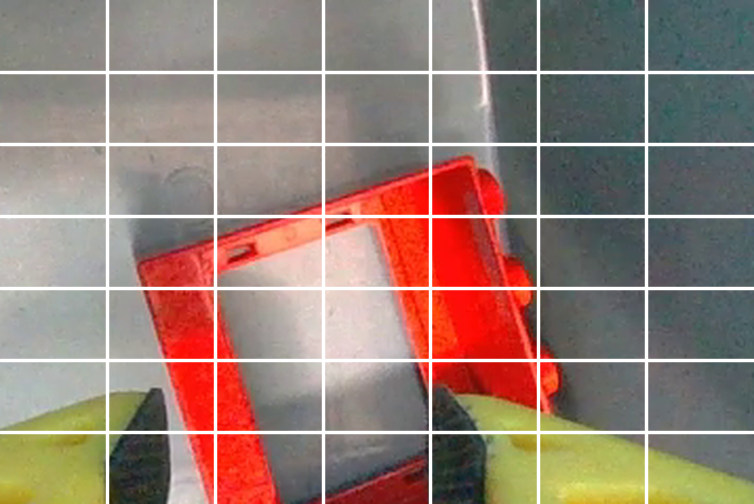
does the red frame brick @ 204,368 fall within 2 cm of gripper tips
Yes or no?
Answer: No
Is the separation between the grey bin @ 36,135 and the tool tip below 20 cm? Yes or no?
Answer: Yes
